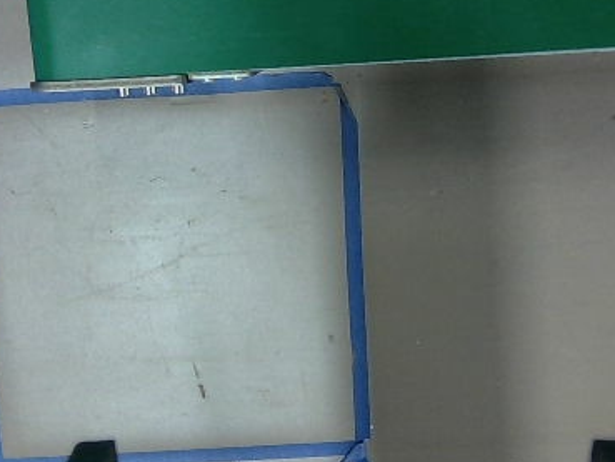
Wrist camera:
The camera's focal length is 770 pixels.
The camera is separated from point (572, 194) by 18.7 in.
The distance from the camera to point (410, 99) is 18.1 in.
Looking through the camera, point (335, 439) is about 20.1 in away.
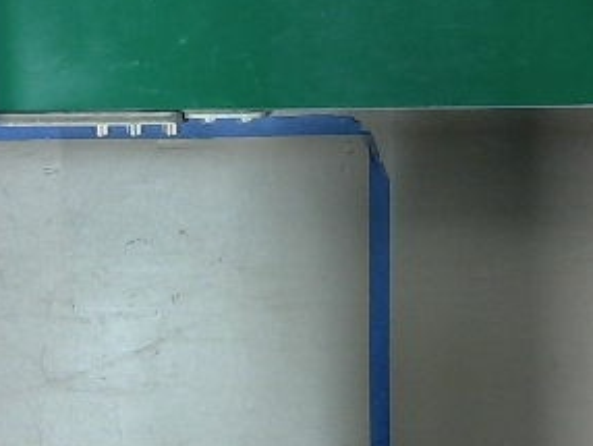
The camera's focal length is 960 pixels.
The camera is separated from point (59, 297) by 18.6 in.
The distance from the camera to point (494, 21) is 15.0 in.
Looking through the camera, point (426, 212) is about 18.3 in away.
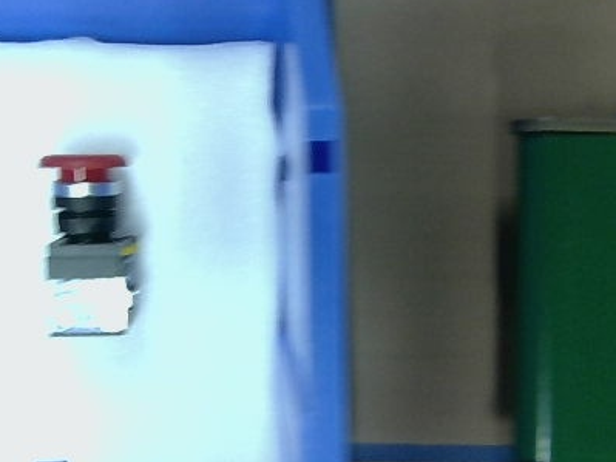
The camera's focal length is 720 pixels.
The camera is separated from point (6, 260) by 12.6 in.
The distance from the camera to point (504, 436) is 14.6 in.
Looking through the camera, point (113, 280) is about 12.0 in away.
